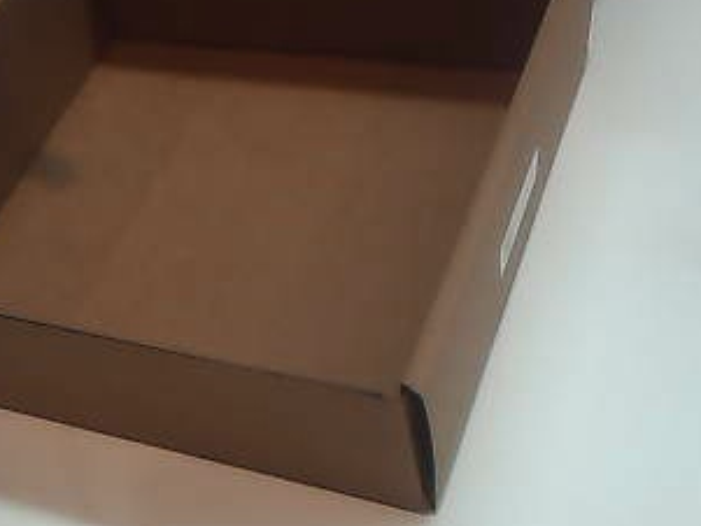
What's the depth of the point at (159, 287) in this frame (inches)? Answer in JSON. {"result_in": 14.3}
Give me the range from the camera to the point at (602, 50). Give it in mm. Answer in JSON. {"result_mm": 407}
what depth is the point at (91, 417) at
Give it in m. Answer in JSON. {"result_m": 0.323}
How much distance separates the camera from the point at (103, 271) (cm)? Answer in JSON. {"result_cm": 37.2}
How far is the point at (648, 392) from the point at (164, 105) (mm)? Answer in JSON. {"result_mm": 220}
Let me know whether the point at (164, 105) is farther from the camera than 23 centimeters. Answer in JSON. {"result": true}
